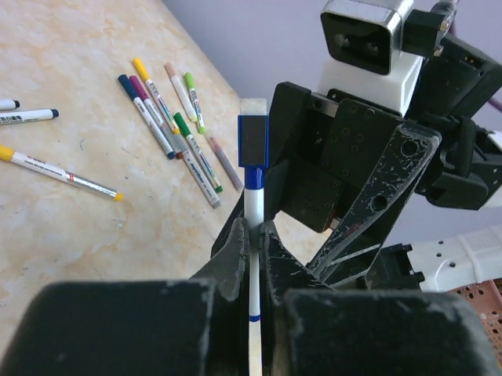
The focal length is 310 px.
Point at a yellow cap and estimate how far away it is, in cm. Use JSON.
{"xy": [136, 62], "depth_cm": 46.7}
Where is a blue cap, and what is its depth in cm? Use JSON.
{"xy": [124, 81], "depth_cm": 42.3}
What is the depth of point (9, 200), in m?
0.254
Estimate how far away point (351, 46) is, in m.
0.173
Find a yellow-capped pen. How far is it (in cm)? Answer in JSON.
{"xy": [9, 154], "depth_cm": 26.3}
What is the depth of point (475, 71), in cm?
20.3
